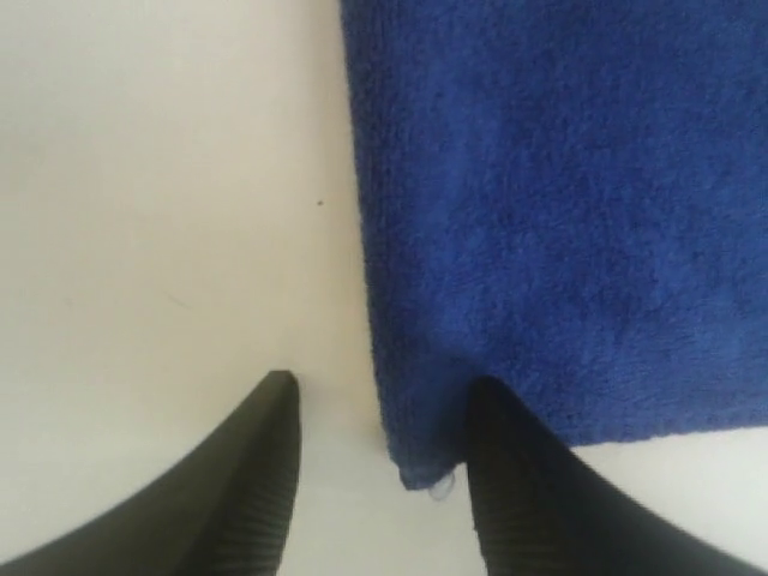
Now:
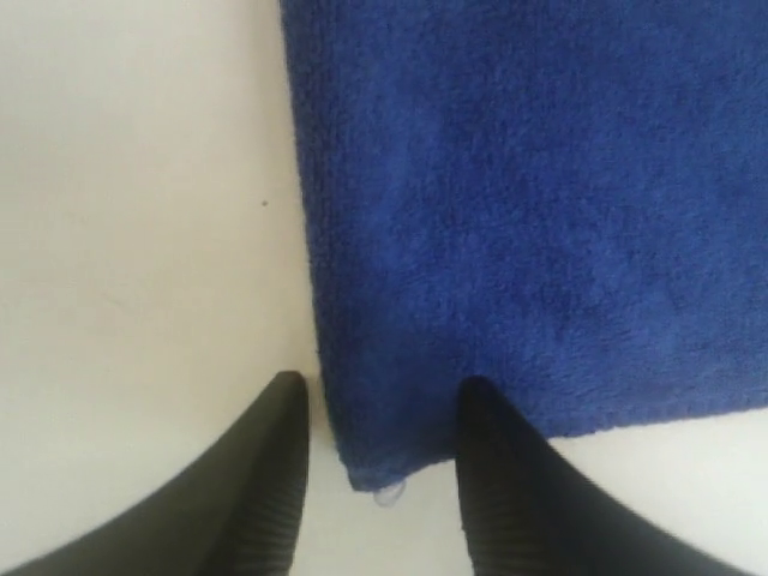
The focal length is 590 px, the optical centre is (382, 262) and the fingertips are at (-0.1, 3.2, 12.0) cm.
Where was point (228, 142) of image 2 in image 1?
[285, 141]
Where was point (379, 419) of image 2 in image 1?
[434, 419]
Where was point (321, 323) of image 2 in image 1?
[376, 324]
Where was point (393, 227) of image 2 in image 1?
[450, 226]
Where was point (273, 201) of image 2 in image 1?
[328, 200]
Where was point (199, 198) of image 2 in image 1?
[255, 198]
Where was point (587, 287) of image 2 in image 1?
[648, 289]
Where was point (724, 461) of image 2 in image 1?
out of view
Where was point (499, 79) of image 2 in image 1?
[561, 75]
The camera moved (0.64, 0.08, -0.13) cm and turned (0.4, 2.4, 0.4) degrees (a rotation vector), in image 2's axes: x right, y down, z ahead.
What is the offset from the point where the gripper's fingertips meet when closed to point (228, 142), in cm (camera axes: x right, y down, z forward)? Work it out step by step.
Same point in image 1: (285, 141)
Lens distortion: small
With the camera's turn undone = (285, 141) rotated by (-0.4, -2.4, -0.4) degrees = (259, 145)
Disparity in x = 259 - 228 = 31 px
Pixels from centre = 259 - 382 = -123 px
Depth = (focal length * move right - pixels from centre * move ahead) / disparity = (590 * 0.64 - (-123) * (-0.13)) / 31 = (377.6 - 15.99) / 31 = 361.61 / 31 = 11.7 cm
Right of the camera = (x - centre x) * depth / focal length = (228 - 382) * 11.7 / 590 = -3.1 cm
Down from the camera = (y - centre y) * depth / focal length = (142 - 262) * 11.7 / 590 = -2.4 cm
From the fingertips = (right, down, depth) - fingertips = (-3.1, -2.4, 11.7) - (-0.1, 3.2, 12.0) = (-3.0, -5.6, -0.3) cm
Would the fingertips close on that exact spot? no
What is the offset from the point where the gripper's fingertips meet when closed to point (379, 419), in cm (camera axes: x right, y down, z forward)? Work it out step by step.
Same point in image 1: (434, 419)
Lens distortion: small
With the camera's turn undone = (434, 419) rotated by (-0.4, -2.4, -0.4) degrees = (410, 423)
Disparity in x = 410 - 379 = 31 px
Pixels from centre = 410 - 382 = 28 px
Depth = (focal length * move right - pixels from centre * move ahead) / disparity = (590 * 0.64 - 28 * (-0.13)) / 31 = (377.6 - (-3.64)) / 31 = 381.24 / 31 = 12.3 cm
Right of the camera = (x - centre x) * depth / focal length = (379 - 382) * 12.3 / 590 = -0.1 cm
Down from the camera = (y - centre y) * depth / focal length = (419 - 262) * 12.3 / 590 = 3.3 cm
From the fingertips = (right, down, depth) - fingertips = (-0.1, 3.3, 12.3) - (-0.1, 3.2, 12.0) = (0.0, 0.1, 0.3) cm
Would the fingertips close on that exact spot? yes
